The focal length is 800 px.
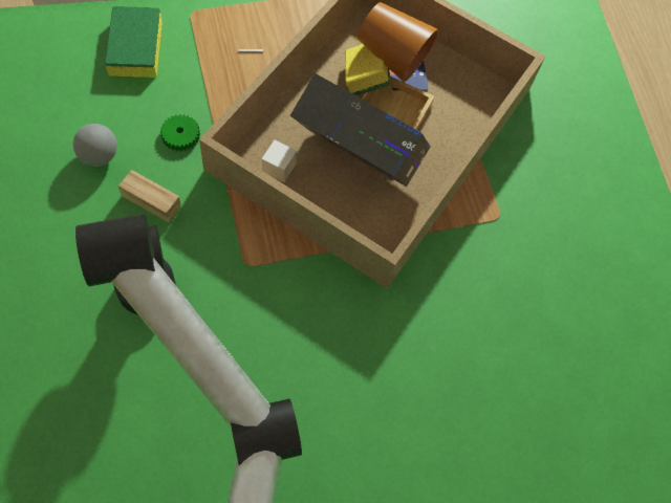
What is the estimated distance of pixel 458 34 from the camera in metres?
1.184

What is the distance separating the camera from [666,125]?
6.598 ft

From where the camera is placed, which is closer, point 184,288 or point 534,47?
point 184,288

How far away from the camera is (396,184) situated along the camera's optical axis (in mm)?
1107

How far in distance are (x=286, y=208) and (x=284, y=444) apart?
37.1 centimetres

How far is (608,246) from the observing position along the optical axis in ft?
3.594

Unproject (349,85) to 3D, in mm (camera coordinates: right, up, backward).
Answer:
(20, 231, -1114)

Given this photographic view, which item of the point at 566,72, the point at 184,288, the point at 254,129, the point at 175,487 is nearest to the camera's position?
the point at 175,487

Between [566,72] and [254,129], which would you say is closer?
[254,129]

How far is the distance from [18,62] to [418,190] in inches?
23.71

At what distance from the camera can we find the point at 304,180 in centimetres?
109.9

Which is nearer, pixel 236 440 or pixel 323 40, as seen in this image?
pixel 236 440

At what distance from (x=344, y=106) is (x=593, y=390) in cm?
47.7

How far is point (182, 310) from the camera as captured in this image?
72.7 centimetres

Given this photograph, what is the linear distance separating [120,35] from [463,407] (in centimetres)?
70.5

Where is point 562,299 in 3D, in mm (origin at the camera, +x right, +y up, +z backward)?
(299, -63, -1057)

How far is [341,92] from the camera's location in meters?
1.026

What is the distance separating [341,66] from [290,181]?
8.33 inches

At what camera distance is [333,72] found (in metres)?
1.181

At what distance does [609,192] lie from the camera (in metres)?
1.133

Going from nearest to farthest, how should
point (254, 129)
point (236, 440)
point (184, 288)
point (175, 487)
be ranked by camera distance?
1. point (236, 440)
2. point (175, 487)
3. point (184, 288)
4. point (254, 129)

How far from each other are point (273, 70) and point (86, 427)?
517mm

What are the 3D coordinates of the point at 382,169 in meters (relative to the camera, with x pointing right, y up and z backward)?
(0.059, 0.103, -1.007)
